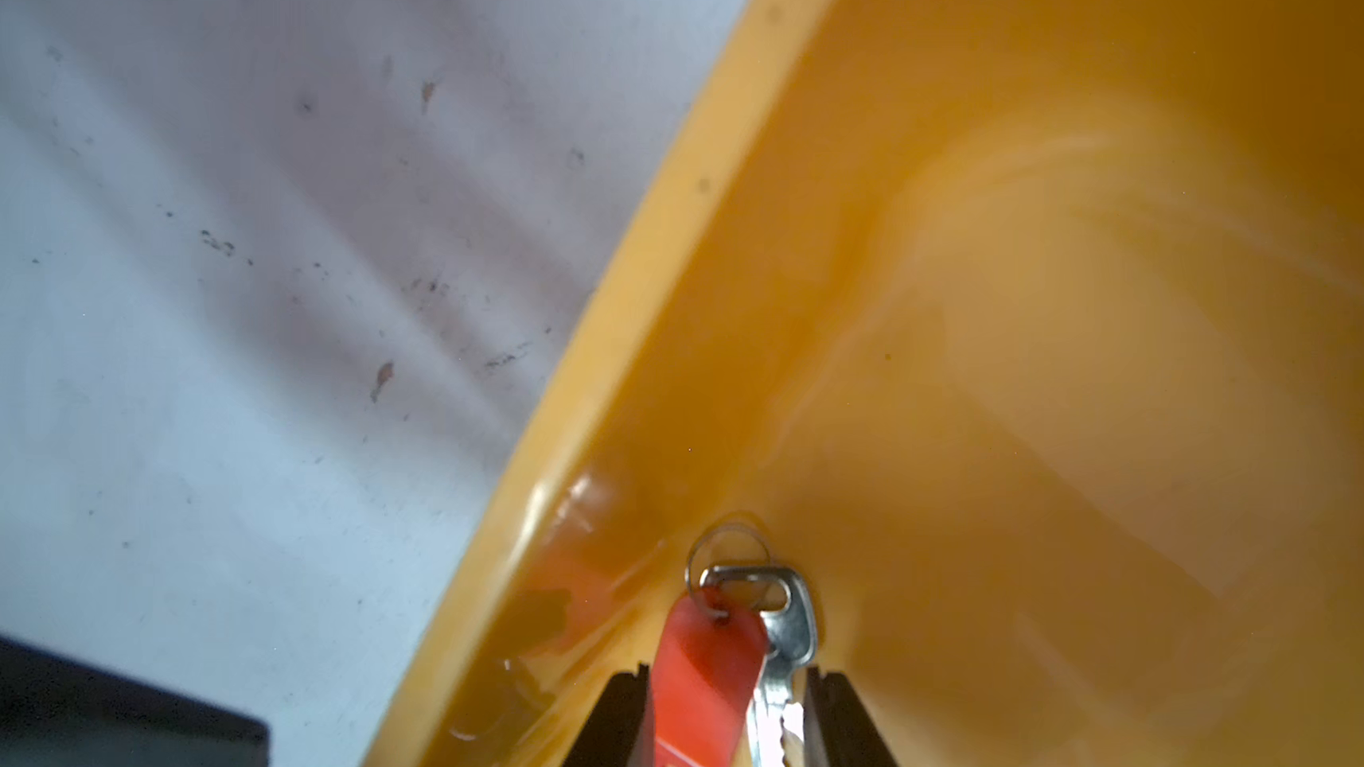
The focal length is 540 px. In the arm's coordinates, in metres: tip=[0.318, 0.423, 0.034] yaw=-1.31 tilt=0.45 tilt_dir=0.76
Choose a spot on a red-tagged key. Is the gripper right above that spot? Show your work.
Red-tagged key: pixel (708, 662)
Spot straight below the gripper: (753, 674)
Offset right in the image ≈ -0.007 m
Offset up in the image ≈ 0.003 m
Image right, in the arm's axes = (cos(yaw), sin(yaw)) = (cos(-1.31), sin(-1.31)) = (0.258, -0.966)
Image up, in the arm's axes = (-sin(yaw), cos(yaw)) = (0.966, 0.258)
Move = offset right · image right + offset up · image up = -0.007 · (0.258, -0.966) + 0.003 · (0.966, 0.258) = (0.001, 0.008) m
Target = tip + move = (0.318, 0.423) + (0.001, 0.008) = (0.319, 0.431) m
Length of the move = √(0.001² + 0.008²) = 0.008 m
Lined up (within 0.02 m)? 0.008 < 0.02, so yes
